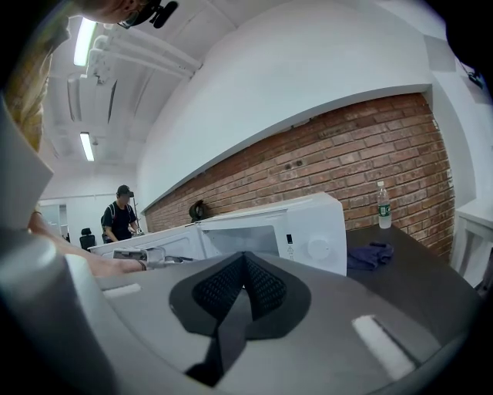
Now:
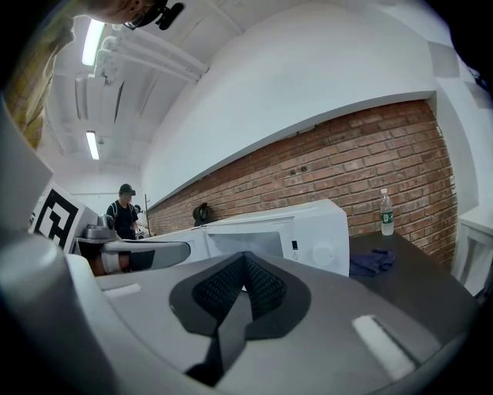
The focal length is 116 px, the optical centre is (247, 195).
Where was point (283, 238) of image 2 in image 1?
[278, 231]
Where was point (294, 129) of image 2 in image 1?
[288, 123]
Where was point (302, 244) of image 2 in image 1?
[297, 238]
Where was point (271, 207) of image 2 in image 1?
[267, 203]
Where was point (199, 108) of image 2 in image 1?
[192, 105]
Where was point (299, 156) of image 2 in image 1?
[294, 150]
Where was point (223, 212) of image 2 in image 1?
[219, 209]
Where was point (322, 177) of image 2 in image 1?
[317, 171]
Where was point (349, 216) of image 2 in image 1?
[346, 209]
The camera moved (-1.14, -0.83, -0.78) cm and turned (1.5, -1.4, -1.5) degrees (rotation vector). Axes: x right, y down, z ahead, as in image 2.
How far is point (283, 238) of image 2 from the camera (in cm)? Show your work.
Same point in image 1: (278, 231)
Lens distortion: small
With the camera's turn undone = (278, 231) rotated by (-1.5, 1.4, 1.5) degrees = (280, 235)
Disparity in x = 280 - 283 = -3 px, too small to triangulate
Depth ~ 25.4 cm
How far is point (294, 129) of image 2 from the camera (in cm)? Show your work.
Same point in image 1: (288, 123)
Lens distortion: too large to triangulate
Depth ~ 62.1 cm
